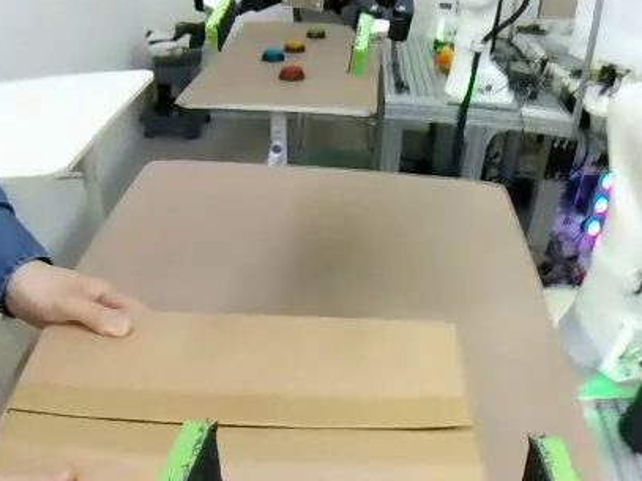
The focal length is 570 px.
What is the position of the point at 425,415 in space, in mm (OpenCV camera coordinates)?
(72, 121, 379)

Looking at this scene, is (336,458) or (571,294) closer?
(336,458)

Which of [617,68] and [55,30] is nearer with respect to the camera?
[617,68]

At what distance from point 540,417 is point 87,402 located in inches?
16.24

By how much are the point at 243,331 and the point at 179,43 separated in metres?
2.613

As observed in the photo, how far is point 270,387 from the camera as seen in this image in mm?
399

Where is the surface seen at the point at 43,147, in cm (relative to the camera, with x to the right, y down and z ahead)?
(-52.6, -18.6, 99.5)

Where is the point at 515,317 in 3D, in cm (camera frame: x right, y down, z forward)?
(22.5, 8.7, 63.4)

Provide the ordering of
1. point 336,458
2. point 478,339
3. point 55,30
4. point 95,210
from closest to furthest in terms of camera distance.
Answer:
point 336,458 < point 478,339 < point 95,210 < point 55,30

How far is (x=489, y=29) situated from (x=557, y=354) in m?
1.269

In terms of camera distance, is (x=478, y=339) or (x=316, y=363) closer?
(x=316, y=363)

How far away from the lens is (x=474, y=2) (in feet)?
5.001

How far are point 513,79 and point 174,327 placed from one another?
1693 mm

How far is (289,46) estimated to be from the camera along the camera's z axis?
2064 millimetres

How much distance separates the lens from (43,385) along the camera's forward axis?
0.392 m

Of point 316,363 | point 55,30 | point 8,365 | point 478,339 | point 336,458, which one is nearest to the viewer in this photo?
point 336,458

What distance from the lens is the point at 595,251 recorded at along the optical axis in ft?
2.364

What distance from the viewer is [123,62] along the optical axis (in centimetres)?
268.0

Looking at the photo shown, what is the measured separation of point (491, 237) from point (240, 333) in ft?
1.474

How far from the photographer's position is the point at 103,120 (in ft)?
3.568

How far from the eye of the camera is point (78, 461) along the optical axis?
337mm

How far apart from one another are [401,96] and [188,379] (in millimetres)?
1399

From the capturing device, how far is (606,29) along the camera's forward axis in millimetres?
1542
